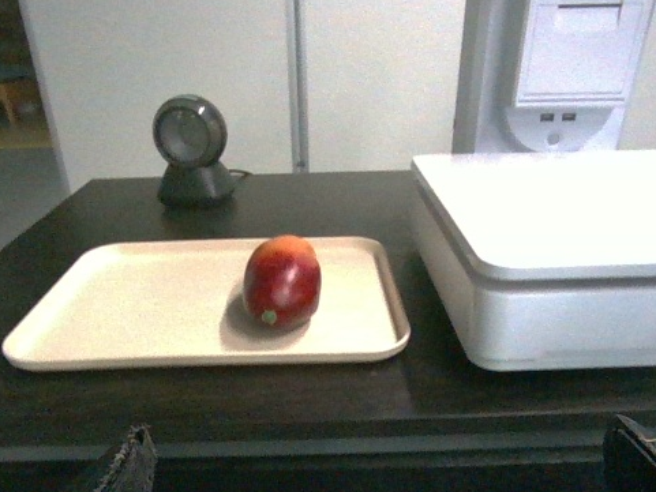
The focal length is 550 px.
Tell me if the dark red mango would slide into a 0.1 m opening without touching the sides. Return a boolean.
True

Which is nearer to us in this shot, the dark red mango or the beige tray?
The dark red mango.

Find the depth of the round black scanner.
0.701 m.

